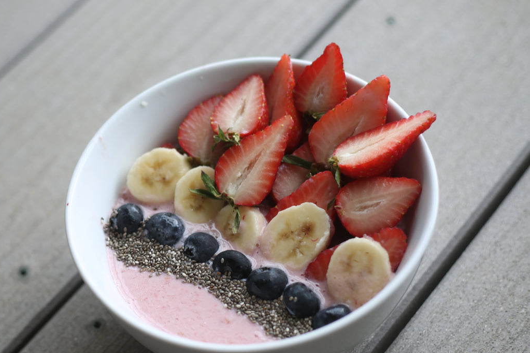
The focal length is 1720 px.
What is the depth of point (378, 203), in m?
0.74
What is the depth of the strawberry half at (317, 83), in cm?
76.6
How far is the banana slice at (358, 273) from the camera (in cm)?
72.8
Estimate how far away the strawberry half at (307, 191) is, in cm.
75.1
